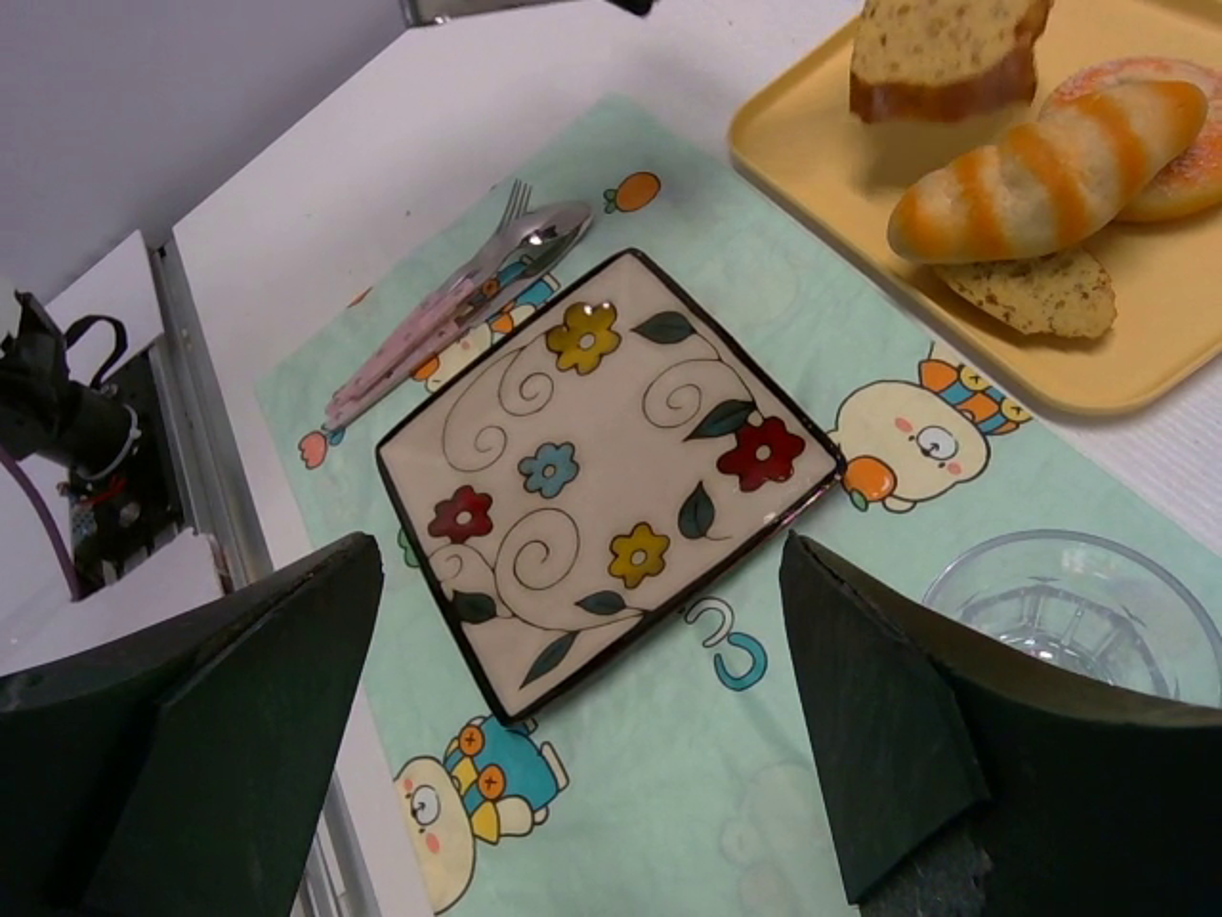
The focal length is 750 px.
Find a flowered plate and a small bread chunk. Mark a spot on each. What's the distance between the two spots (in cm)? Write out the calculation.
Flowered plate: at (596, 469), depth ~ 41.2 cm
Small bread chunk: at (1058, 295), depth ~ 34.0 cm
Offset across the image ~ 22.8 cm
Depth offset = 41.2 - 34.0 = 7.2 cm
Distance = sqrt(offset across the image**2 + depth offset**2) = sqrt(22.8**2 + 7.2**2) = 23.9 cm
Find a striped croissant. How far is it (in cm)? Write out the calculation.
Location: (1028, 195)
Edges: (1025, 124), (1082, 239)
Apparent size = sqrt((1082 - 1025)**2 + (239 - 124)**2) = 128 px
Real size ~ 5.7 cm
Distance from the camera = focal length * real size / apparent size = 750 * 5.7 / 128 = 33.4 cm
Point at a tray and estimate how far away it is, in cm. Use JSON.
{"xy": [833, 170], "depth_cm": 44.4}
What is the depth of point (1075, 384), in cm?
33.5
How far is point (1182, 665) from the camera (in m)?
0.23
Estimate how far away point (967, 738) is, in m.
0.08
